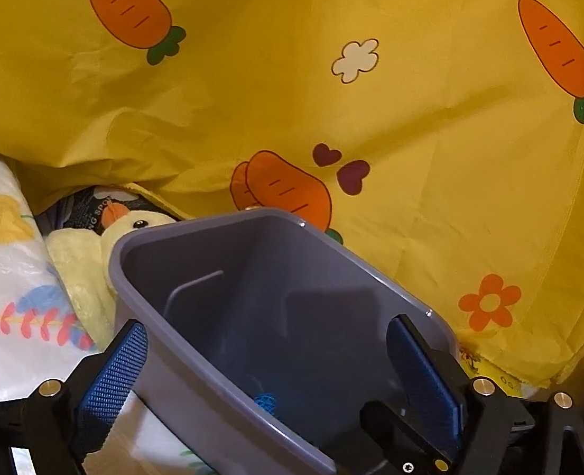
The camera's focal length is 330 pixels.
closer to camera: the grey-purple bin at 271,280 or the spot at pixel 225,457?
the spot at pixel 225,457
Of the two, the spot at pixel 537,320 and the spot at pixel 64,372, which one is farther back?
the spot at pixel 537,320
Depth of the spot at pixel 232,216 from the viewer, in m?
approximately 0.277 meters
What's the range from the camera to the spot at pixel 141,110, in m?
approximately 0.419 meters
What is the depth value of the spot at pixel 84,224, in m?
approximately 0.413 meters
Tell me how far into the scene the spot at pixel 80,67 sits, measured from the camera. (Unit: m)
approximately 0.305 meters
